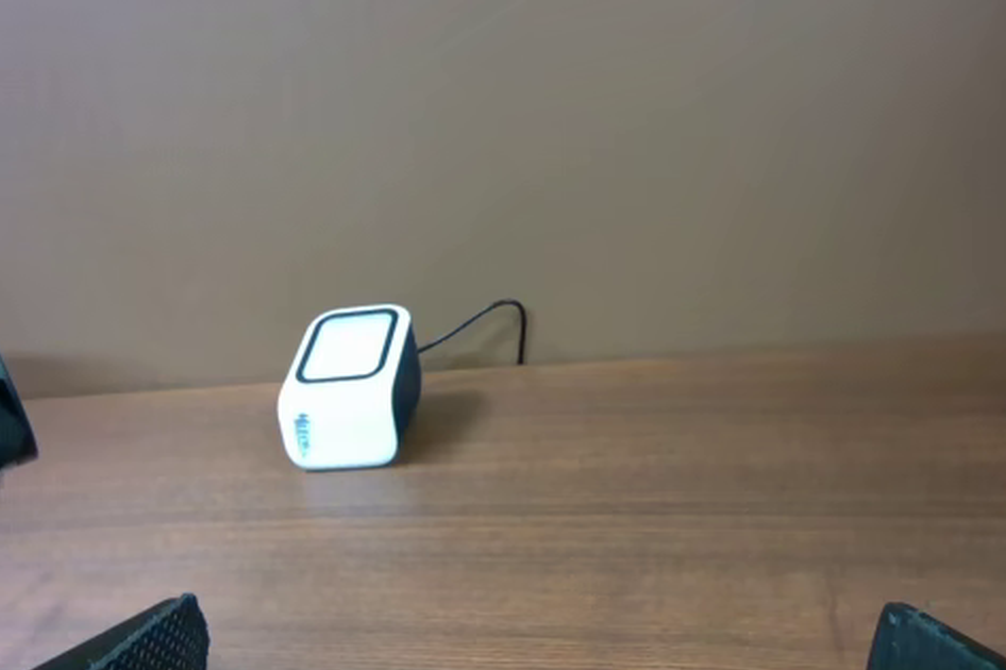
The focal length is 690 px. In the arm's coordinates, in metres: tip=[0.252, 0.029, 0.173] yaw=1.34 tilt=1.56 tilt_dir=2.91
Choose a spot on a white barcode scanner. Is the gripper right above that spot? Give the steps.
White barcode scanner: pixel (354, 383)
Where the gripper would land: below the image
Offset right in the image ≈ -0.154 m
Offset up in the image ≈ 0.383 m
Image right, in the arm's axes = (cos(yaw), sin(yaw)) = (cos(1.34), sin(1.34)) = (0.229, 0.973)
Image up, in the arm's axes = (-sin(yaw), cos(yaw)) = (-0.973, 0.229)
Move = offset right × image right + offset up × image up = -0.154 × (0.229, 0.973) + 0.383 × (-0.973, 0.229) = (-0.408, -0.062) m
Goal = tip + move = (0.252, 0.029) + (-0.408, -0.062) = (-0.156, -0.033) m
Distance to move = √((-0.408)² + (-0.062)²) = 0.413 m
Lined up (within 0.02 m)? 0.413 ≥ 0.02, so no
